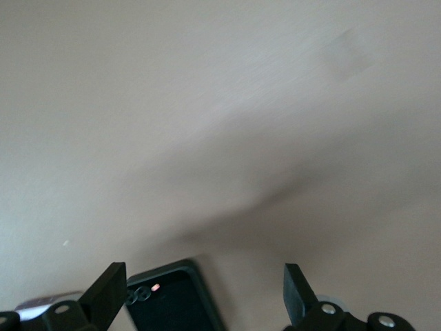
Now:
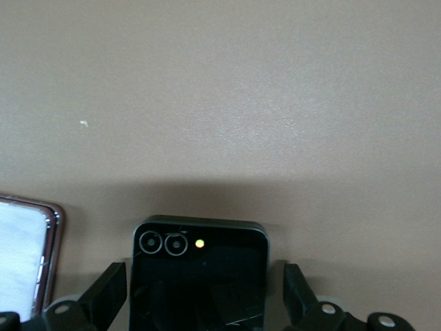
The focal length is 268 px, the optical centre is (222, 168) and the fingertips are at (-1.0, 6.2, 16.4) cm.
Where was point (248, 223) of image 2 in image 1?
[179, 263]
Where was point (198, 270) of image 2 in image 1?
[161, 302]
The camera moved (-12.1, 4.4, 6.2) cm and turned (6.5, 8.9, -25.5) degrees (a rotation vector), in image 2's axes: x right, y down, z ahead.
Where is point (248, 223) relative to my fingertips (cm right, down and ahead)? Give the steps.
In image 1: (179, 263)
Lens distortion: small
With the camera's turn undone = (179, 263) rotated by (-6.5, -8.9, 25.5) degrees = (85, 263)
Disparity in x = 85 − 248 = -163 px
Pixels from centre = 85 − 222 = -137 px
Depth = (focal length × move right − pixels from centre × move ahead) ÷ disparity = (268 × (-12.1) − (-137) × 6.2) ÷ (-163) = (-3242.8 − (-849.4)) ÷ (-163) = -2393.4 ÷ (-163) = 14.7 cm
Right of the camera = (x − centre x) × depth ÷ focal length = (248 − 222) × 14.7 ÷ 268 = 1.4 cm
Down from the camera = (y − centre y) × depth ÷ focal length = (223 − 168) × 14.7 ÷ 268 = 3.0 cm
From the fingertips = (right, down, depth) − fingertips = (1.4, 3.0, 14.7) − (-1.0, 6.2, 16.4) = (2.4, -3.2, -1.7) cm
If I closed now, would that point be between the fingertips? no
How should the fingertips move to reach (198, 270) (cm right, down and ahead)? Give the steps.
In image 1: (161, 302)
Lens distortion: small
With the camera's turn undone = (161, 302) rotated by (-6.5, -8.9, 25.5) degrees = (44, 297)
Disparity in x = 44 − 198 = -154 px
Pixels from centre = 44 − 222 = -178 px
Depth = (focal length × move right − pixels from centre × move ahead) ÷ disparity = (268 × (-12.1) − (-178) × 6.2) ÷ (-154) = (-3242.8 − (-1103.6)) ÷ (-154) = -2139.2 ÷ (-154) = 13.9 cm
Right of the camera = (x − centre x) × depth ÷ focal length = (198 − 222) × 13.9 ÷ 268 = -1.2 cm
Down from the camera = (y − centre y) × depth ÷ focal length = (270 − 168) × 13.9 ÷ 268 = 5.3 cm
From the fingertips = (right, down, depth) − fingertips = (-1.2, 5.3, 13.9) − (-1.0, 6.2, 16.4) = (-0.2, -0.9, -2.5) cm
If I closed now, would that point be between the fingertips? maybe
